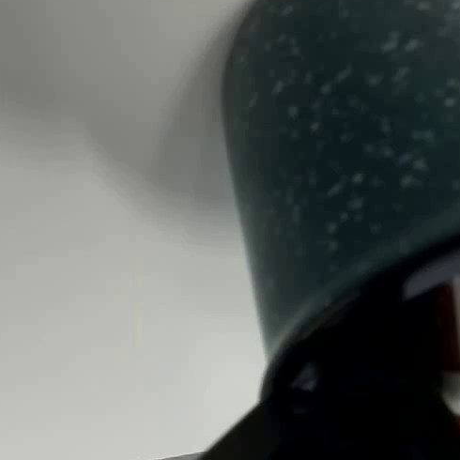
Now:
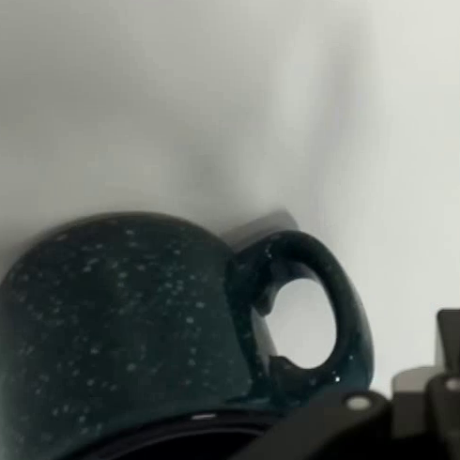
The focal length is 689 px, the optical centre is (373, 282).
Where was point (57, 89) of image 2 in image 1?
out of view
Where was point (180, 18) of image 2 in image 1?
out of view
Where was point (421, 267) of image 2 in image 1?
out of view
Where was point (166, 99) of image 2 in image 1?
out of view
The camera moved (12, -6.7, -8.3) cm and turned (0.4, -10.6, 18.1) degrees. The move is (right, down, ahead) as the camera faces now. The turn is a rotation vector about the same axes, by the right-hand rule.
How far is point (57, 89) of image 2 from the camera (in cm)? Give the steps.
Same point in image 1: out of view, so can't triangulate
Estimated depth ≈ 20.2 cm
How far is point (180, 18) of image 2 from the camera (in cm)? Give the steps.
Same point in image 1: out of view, so can't triangulate
Estimated depth ≈ 20.1 cm
